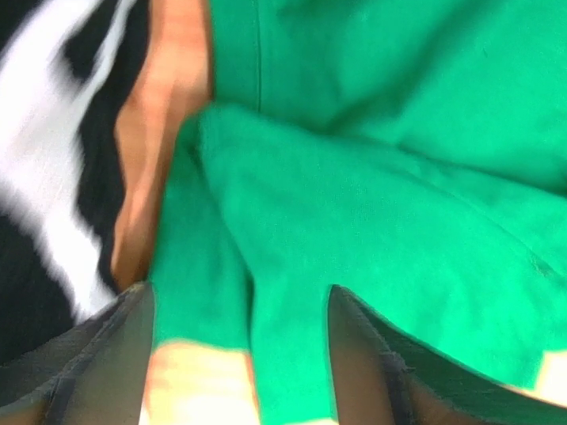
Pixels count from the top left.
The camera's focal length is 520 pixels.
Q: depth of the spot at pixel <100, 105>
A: 0.167 m
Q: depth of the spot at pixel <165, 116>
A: 0.224 m
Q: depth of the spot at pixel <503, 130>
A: 0.267 m
